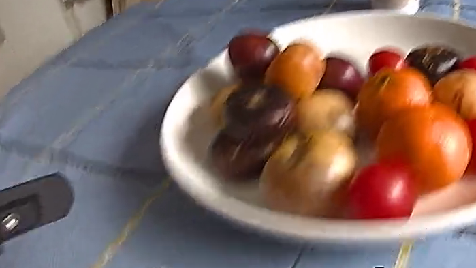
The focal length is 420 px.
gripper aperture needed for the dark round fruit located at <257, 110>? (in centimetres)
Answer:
Looks like 4.0 cm.
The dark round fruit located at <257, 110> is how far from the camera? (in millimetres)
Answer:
Its depth is about 224 mm.
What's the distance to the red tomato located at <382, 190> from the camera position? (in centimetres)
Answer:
I'd say 17.6 cm.
